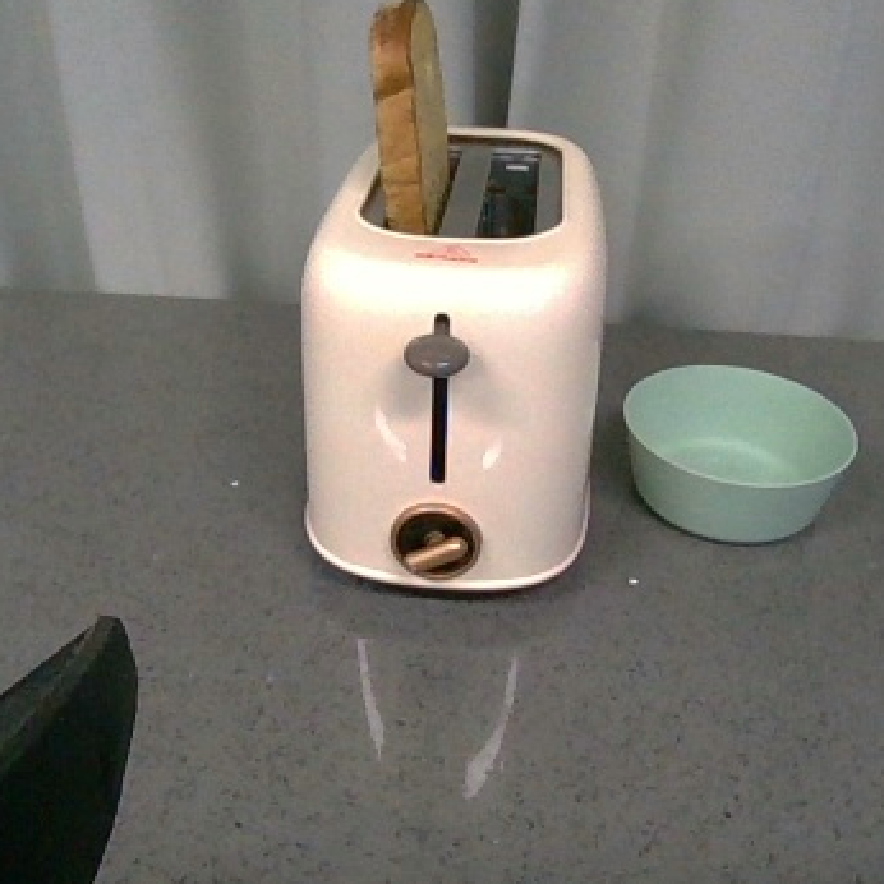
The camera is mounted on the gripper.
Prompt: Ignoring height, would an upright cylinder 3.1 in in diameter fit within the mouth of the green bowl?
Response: yes

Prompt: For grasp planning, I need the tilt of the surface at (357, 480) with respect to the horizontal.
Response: roughly 89 deg

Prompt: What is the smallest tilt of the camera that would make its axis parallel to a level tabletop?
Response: roughly 31 deg

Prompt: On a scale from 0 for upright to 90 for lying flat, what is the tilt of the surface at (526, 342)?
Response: roughly 10 deg

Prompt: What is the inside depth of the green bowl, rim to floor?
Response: roughly 1.7 in

